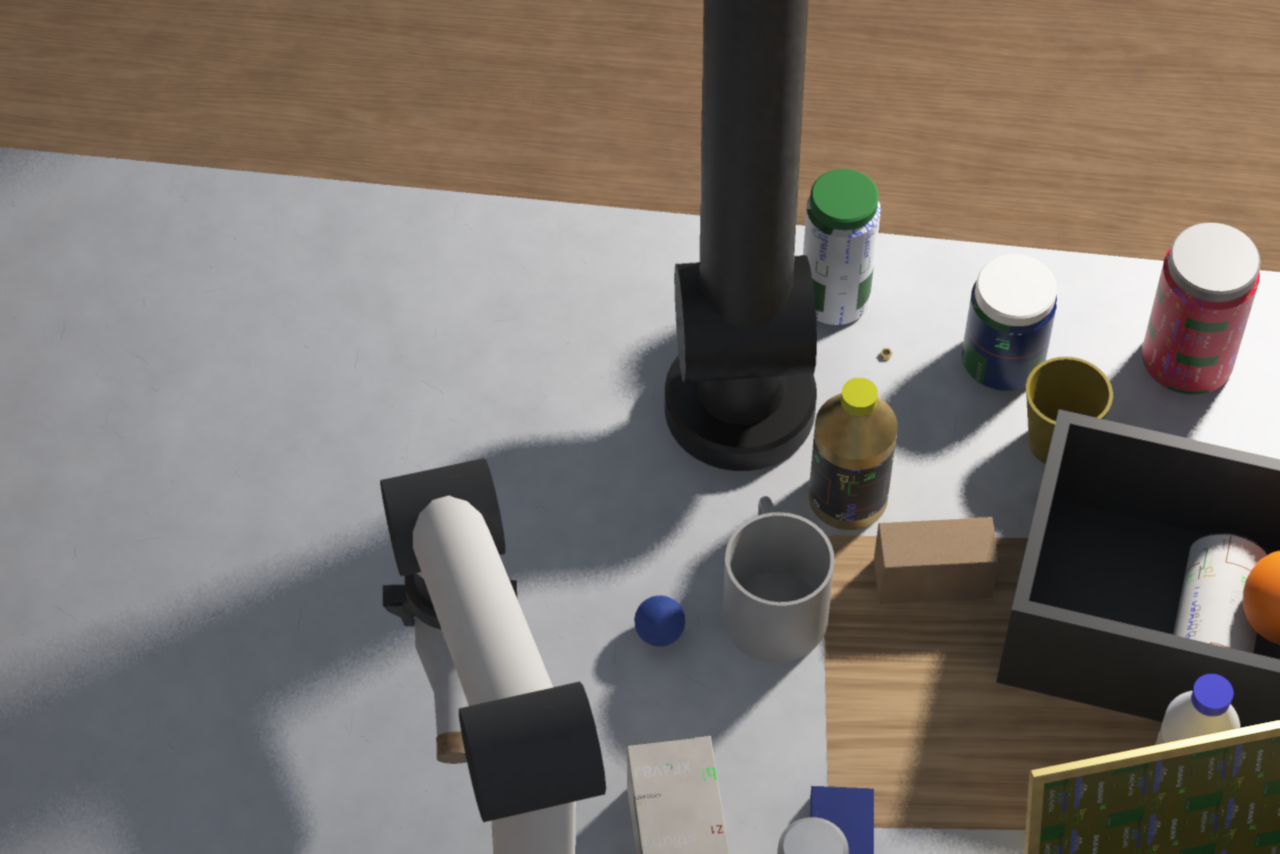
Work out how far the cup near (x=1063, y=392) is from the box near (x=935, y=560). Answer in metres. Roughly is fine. 0.2 m
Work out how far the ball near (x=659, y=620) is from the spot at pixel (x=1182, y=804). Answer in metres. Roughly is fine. 0.5 m
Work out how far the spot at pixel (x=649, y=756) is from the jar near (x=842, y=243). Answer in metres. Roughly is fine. 0.5 m
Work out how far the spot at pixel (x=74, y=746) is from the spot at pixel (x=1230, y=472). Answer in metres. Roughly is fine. 1.0 m
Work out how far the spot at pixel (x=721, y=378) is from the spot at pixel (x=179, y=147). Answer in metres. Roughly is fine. 1.5 m
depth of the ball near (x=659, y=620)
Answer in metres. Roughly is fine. 2.4 m
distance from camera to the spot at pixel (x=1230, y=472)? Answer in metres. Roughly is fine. 2.4 m
